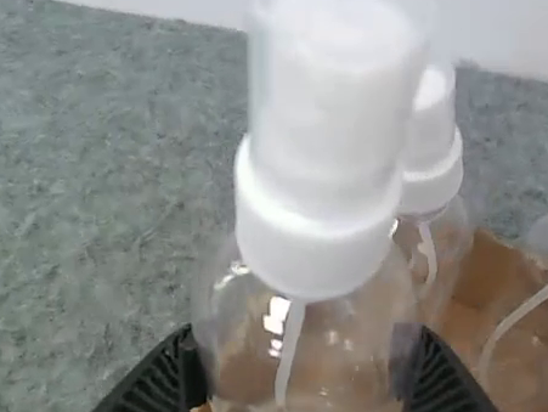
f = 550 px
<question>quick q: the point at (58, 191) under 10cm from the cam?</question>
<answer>No.</answer>
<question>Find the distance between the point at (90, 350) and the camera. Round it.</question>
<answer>24cm.</answer>
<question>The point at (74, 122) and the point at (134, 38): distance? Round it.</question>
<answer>8cm.</answer>
